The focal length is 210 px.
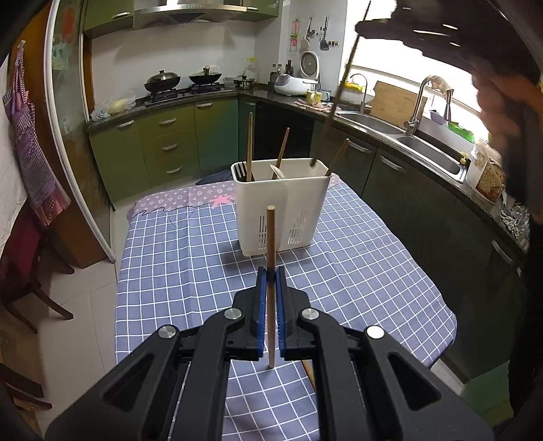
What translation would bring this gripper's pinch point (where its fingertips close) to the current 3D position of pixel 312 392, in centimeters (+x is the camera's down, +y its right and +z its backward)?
(19.1, 5.7, -7.3)

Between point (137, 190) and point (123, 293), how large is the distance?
62.38 inches

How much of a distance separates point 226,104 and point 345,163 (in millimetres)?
1148

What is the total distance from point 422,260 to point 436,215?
9.21 inches

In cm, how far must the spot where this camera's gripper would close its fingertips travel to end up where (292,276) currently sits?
22.8

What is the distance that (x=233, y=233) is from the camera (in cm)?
41.5

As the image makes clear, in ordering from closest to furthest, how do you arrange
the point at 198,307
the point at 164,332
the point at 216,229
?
1. the point at 164,332
2. the point at 198,307
3. the point at 216,229

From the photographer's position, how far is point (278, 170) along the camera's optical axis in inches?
11.17

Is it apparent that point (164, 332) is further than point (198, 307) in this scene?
No

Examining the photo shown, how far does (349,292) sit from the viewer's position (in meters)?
0.325

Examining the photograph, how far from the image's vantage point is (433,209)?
2.114 ft

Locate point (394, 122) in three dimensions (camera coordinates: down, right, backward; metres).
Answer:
(-0.634, 0.798, -1.046)

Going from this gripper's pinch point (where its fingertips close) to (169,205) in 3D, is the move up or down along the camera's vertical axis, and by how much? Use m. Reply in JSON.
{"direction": "up", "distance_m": 0.076}

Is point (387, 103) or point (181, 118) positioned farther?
point (181, 118)

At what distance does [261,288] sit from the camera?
101mm

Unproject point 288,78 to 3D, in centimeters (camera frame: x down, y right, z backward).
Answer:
(-108.3, 14.4, -130.4)

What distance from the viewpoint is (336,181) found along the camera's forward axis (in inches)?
23.48

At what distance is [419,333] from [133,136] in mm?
1826

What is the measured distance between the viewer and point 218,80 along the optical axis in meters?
1.786

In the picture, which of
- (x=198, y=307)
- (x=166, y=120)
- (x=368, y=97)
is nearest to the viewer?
(x=198, y=307)

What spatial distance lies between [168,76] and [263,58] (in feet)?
3.405

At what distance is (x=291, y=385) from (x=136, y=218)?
0.465m

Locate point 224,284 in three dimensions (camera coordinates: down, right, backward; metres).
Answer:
(0.103, -0.074, -0.328)

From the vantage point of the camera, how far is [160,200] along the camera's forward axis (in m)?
0.483

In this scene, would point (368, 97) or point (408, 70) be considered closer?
point (408, 70)

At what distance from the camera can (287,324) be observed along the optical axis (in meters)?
0.076

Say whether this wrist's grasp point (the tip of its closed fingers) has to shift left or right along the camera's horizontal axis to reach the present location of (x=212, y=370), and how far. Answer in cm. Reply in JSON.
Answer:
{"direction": "left", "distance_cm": 1.8}
